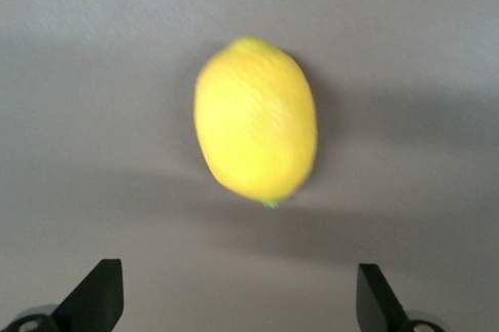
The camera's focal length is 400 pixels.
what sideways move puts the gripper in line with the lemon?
0.005 meters to the right
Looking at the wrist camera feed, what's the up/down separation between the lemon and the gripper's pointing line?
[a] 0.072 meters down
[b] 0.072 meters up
b
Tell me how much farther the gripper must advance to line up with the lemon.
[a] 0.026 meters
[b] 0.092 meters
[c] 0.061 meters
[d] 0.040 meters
a
